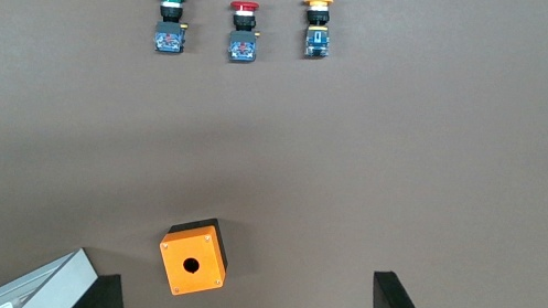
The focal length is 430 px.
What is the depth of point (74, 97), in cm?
60.9
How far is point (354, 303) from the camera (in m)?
0.656
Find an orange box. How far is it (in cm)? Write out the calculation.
Position in the image: (193, 255)
Endpoints: (187, 223), (200, 290)
Size in the image = sqrt((200 - 187)^2 + (290 - 223)^2) = 68 px
Real size: about 9.7 cm
Depth = focal length * real size / size in the image = 430 * 9.7 / 68 = 61.3 cm
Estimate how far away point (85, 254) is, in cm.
64.6
